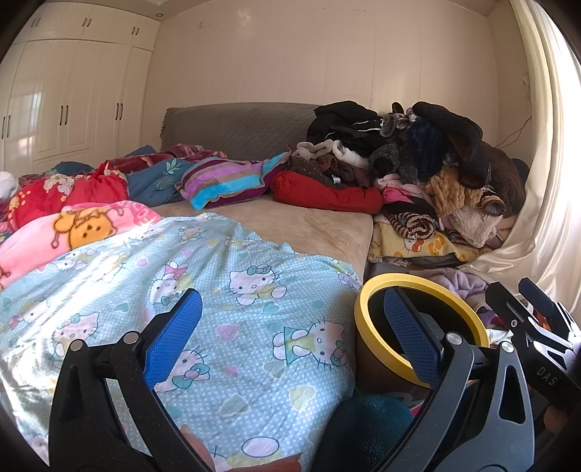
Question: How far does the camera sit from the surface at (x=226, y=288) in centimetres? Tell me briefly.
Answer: Around 38.8 cm.

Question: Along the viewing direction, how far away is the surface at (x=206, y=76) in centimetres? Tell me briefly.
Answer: Looks like 183.6 cm.

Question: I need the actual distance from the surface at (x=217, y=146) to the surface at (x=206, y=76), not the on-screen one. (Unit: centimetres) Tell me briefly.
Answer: I get 96.7 cm.

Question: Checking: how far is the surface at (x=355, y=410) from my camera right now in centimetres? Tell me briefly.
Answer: Roughly 18.8 cm from the viewpoint.

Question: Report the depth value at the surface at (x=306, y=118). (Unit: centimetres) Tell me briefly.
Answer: About 152.7 cm.

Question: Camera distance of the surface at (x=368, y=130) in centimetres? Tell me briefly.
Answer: The depth is 104.5 cm.

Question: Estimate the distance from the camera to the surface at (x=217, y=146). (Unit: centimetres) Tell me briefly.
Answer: Roughly 174.1 cm.

